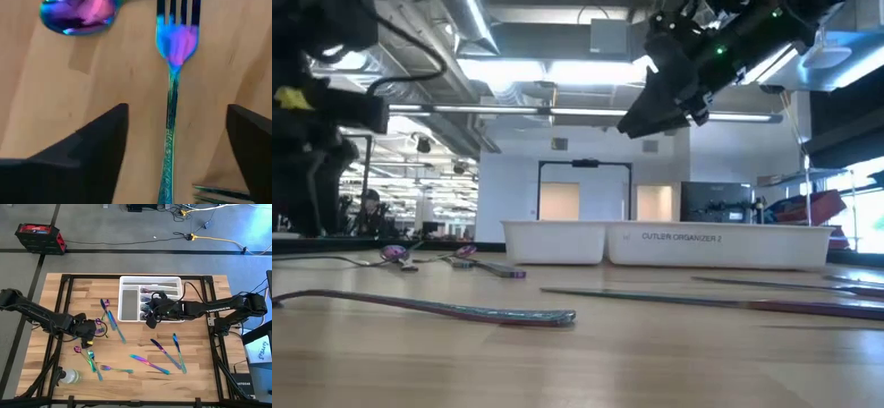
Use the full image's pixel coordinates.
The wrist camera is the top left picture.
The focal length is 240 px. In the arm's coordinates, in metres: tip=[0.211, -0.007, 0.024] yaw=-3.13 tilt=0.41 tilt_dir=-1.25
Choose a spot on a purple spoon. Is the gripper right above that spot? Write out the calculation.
Purple spoon: at (77, 9)
Where the gripper would land: (175, 109)
Offset right in the picture ≈ -0.053 m
Offset up in the picture ≈ 0.058 m
Picture right, in the arm's axes = (cos(yaw), sin(yaw)) = (cos(-3.13), sin(-3.13)) = (-1.000, -0.012)
Picture up, in the arm's axes = (-sin(yaw), cos(yaw)) = (0.012, -1.000)
Move = offset right · picture right + offset up · picture up = -0.053 · (-1.000, -0.012) + 0.058 · (0.012, -1.000) = (0.054, -0.057) m
New position = tip + move = (0.211, -0.007) + (0.054, -0.057) = (0.265, -0.064) m
Distance to move = √(0.054² + (-0.057)²) = 0.079 m
Lined up (within 0.02 m)? 0.079 ≥ 0.02, so no
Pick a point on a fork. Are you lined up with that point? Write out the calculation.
Fork: at (172, 45)
Where the gripper would land: (175, 109)
Offset right in the picture ≈ -0.001 m
Offset up in the picture ≈ 0.037 m
Picture right, in the arm's axes = (cos(yaw), sin(yaw)) = (cos(-3.13), sin(-3.13)) = (-1.000, -0.012)
Picture up, in the arm's axes = (-sin(yaw), cos(yaw)) = (0.012, -1.000)
Move = offset right · picture right + offset up · picture up = -0.001 · (-1.000, -0.012) + 0.037 · (0.012, -1.000) = (0.001, -0.037) m
New position = tip + move = (0.211, -0.007) + (0.001, -0.037) = (0.212, -0.044) m
Distance to move = √(0.001² + (-0.037)²) = 0.037 m
Lined up (within 0.02 m)? 0.037 ≥ 0.02, so no
